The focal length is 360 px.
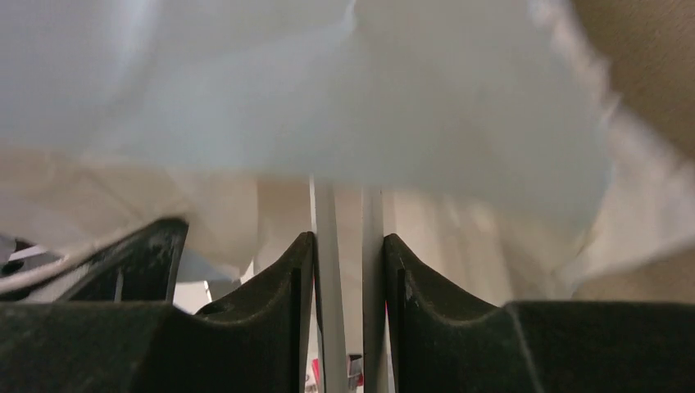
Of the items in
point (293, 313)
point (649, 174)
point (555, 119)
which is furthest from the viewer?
point (555, 119)

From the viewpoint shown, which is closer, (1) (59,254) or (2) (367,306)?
(2) (367,306)

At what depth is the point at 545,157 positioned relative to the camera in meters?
0.15

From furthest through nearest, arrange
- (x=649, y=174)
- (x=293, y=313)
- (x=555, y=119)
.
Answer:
(x=555, y=119)
(x=649, y=174)
(x=293, y=313)

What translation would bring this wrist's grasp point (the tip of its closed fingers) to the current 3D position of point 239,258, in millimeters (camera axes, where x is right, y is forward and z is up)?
(-63, 51, -17)

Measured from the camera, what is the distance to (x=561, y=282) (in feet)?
0.56

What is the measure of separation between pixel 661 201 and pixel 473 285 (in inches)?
4.21

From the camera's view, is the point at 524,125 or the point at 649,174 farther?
the point at 524,125

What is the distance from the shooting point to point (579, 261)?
16.1 centimetres

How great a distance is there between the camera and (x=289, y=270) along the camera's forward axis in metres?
0.10

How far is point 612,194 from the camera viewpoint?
0.455 ft

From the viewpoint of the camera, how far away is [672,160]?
11.4 centimetres

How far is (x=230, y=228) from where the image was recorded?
0.19 metres

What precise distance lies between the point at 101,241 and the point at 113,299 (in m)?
0.03

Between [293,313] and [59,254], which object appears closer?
[293,313]

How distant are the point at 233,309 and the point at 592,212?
5.86 inches

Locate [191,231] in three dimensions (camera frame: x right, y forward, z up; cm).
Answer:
(-7.9, 17.2, -1.5)

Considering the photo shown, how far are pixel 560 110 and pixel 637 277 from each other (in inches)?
2.81

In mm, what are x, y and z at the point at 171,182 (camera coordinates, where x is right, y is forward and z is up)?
(-78, 150, 8)

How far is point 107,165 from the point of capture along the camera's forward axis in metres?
0.14

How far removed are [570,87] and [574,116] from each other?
0.46 inches

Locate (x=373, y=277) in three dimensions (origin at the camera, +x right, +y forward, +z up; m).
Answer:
(0.007, 0.128, -0.027)

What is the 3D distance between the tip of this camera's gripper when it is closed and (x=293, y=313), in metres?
0.07

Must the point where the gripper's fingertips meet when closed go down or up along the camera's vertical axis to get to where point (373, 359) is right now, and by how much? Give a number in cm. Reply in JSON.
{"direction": "down", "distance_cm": 3.8}

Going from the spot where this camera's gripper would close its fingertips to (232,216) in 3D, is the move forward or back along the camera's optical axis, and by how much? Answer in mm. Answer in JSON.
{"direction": "forward", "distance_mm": 36}

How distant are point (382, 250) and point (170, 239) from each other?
0.10m

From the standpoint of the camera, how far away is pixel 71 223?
5.58 inches
